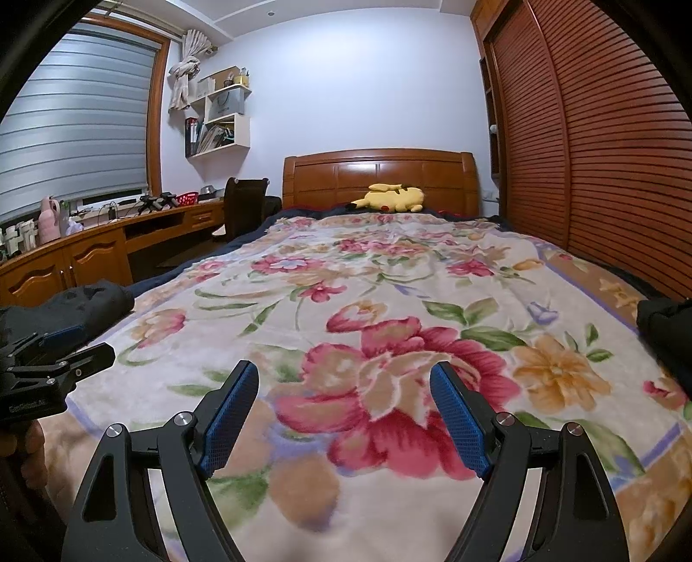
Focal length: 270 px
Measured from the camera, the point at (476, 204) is 1.613 meters away.
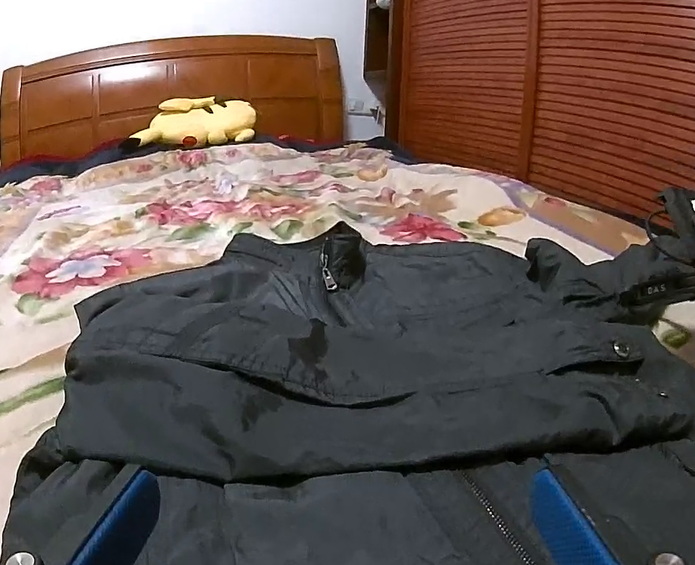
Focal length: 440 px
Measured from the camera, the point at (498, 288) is 0.445 meters away.
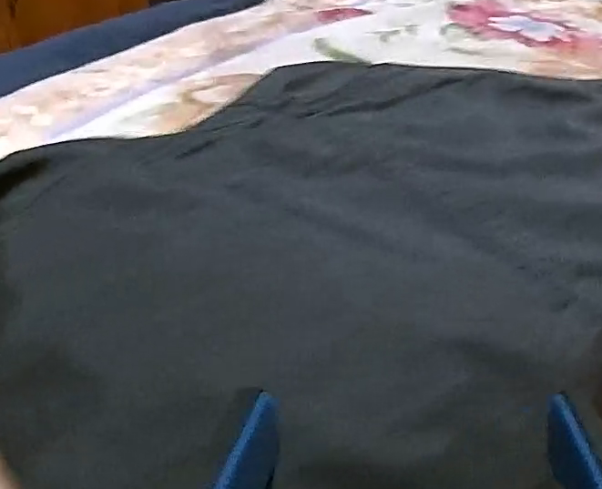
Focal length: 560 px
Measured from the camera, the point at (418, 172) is 0.237 meters away.
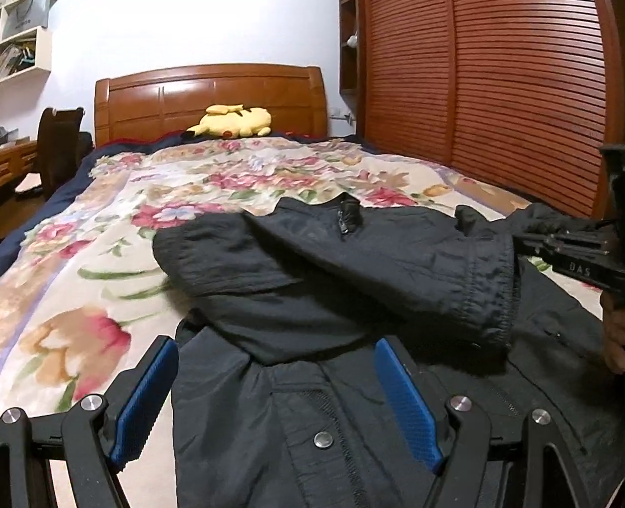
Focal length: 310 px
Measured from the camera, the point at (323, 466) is 0.161 meters away.
